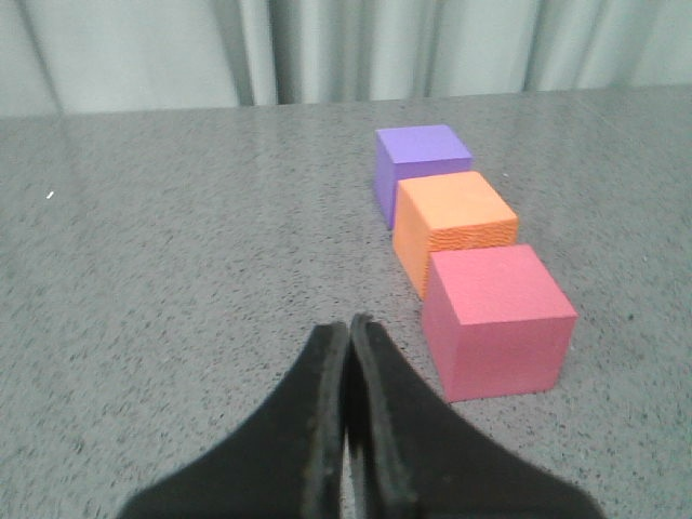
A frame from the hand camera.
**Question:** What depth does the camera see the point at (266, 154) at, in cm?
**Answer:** Approximately 52.6cm

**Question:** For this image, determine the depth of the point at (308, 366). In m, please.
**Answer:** Approximately 0.094m

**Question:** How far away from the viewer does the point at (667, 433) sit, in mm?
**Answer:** Approximately 272mm

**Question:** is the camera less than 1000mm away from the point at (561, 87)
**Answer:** Yes

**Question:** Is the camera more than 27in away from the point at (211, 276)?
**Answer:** No

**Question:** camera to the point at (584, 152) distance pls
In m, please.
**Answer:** Approximately 0.528m

